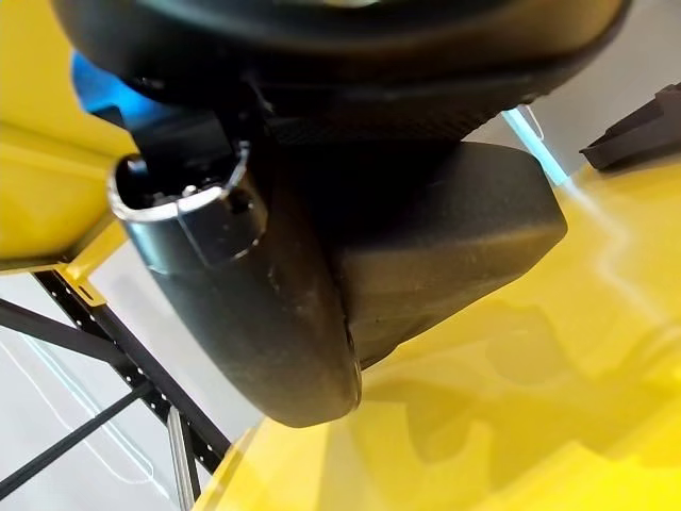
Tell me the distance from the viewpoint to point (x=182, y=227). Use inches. 1.9 in
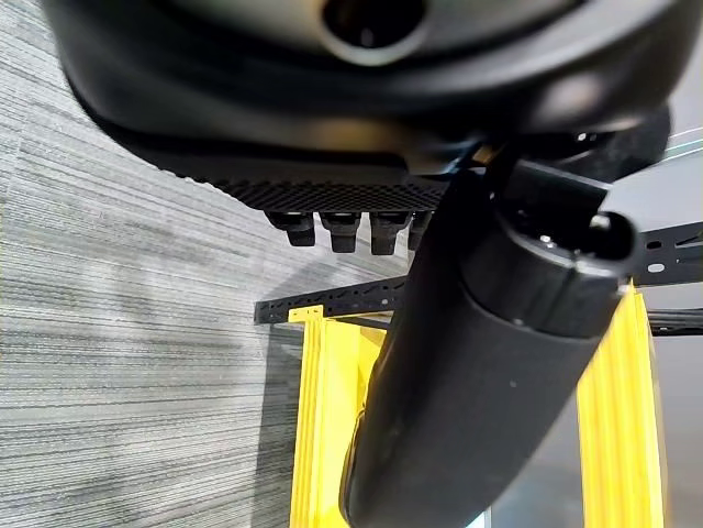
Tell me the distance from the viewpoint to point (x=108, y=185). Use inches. 20.0 in
